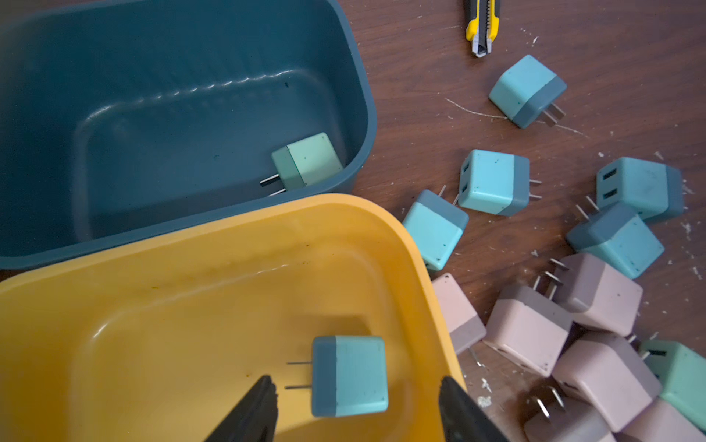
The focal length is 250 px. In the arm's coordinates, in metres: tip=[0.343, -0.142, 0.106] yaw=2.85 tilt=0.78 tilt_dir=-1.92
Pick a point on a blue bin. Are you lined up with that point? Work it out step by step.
Blue bin: at (184, 92)
Spot straight below the gripper: (348, 361)
Gap right in the picture ≈ -0.150 m
Gap up in the picture ≈ 0.209 m
Picture right, in the arm's axes = (cos(yaw), sin(yaw)) = (cos(2.85), sin(2.85)) = (-0.958, 0.287)
Picture up, in the arm's axes = (-sin(yaw), cos(yaw)) = (-0.287, -0.958)
Move = gap right * picture right + gap up * picture up = -0.150 * (-0.958, 0.287) + 0.209 * (-0.287, -0.958) = (0.084, -0.243) m
Target = tip + move = (0.343, -0.142) + (0.084, -0.243) = (0.427, -0.385) m
Distance to move = sqrt(0.084^2 + (-0.243)^2) = 0.257 m
Lined up (within 0.02 m)? 0.257 >= 0.02, so no
